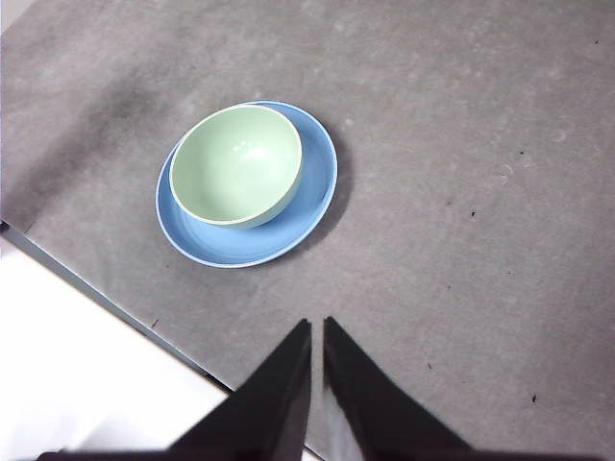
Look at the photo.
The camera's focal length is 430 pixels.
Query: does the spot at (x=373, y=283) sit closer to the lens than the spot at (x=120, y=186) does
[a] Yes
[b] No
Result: [a] Yes
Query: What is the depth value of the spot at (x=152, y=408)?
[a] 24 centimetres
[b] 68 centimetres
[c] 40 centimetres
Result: [c] 40 centimetres
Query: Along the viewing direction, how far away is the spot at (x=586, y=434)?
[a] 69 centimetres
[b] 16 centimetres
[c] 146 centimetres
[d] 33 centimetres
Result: [d] 33 centimetres
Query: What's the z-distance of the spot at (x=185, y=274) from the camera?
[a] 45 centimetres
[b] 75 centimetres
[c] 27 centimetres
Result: [a] 45 centimetres
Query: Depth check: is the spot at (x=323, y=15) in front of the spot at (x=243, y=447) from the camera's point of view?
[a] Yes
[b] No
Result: [b] No
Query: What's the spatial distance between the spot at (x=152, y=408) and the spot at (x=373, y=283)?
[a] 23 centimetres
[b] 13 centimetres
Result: [a] 23 centimetres
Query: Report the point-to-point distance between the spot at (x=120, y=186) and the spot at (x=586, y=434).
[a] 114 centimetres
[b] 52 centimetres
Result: [b] 52 centimetres
